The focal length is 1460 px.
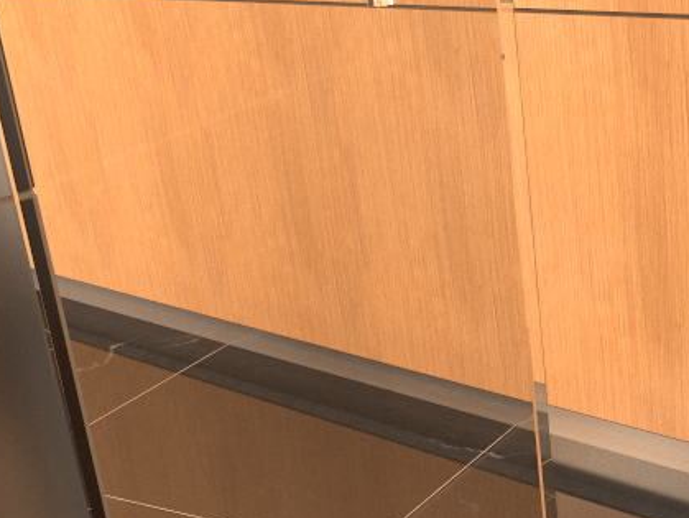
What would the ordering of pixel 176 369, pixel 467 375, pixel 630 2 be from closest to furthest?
1. pixel 467 375
2. pixel 176 369
3. pixel 630 2

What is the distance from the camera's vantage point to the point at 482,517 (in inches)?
57.3

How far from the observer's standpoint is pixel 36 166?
1.87 meters

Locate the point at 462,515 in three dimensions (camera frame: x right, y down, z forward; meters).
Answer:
(0.12, 0.26, 1.48)

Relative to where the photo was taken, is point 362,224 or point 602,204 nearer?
point 362,224

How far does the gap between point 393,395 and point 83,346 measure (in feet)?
1.94

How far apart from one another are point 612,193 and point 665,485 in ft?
1.98

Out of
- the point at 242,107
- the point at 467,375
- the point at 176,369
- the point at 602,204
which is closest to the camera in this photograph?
the point at 467,375

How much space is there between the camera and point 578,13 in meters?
2.72

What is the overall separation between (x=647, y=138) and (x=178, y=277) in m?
1.24

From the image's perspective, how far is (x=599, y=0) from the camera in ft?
8.76

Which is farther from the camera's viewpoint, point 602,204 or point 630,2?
point 602,204

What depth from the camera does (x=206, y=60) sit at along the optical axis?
61.0 inches

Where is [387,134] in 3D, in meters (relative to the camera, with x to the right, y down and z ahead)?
(0.04, -0.12, 1.38)

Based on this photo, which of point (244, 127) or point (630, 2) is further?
point (630, 2)

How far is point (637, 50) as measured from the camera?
264 cm

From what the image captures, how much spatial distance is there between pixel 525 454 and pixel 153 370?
61 cm

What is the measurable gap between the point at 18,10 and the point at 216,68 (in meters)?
0.36

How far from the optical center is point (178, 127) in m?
1.62

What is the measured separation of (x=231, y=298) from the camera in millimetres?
1654

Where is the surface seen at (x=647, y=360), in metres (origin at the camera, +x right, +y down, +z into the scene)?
(0.60, 0.20, 2.84)

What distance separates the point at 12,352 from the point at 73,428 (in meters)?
0.14

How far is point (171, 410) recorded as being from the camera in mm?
1827
